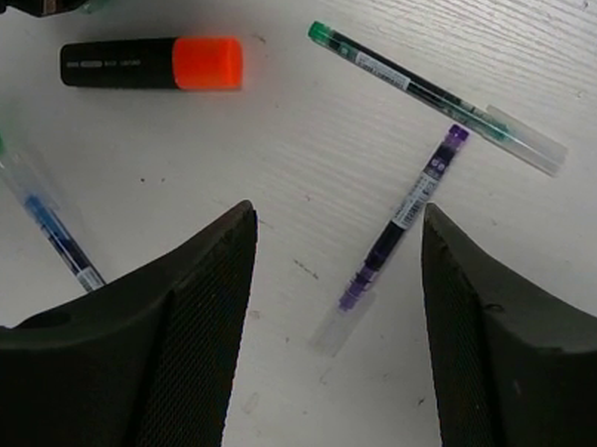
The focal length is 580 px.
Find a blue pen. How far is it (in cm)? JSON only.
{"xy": [17, 172], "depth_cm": 34.2}
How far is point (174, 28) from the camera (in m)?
0.319
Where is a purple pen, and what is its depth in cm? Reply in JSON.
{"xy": [347, 313], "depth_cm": 31.0}
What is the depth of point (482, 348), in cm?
7.5
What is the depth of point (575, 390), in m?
0.047
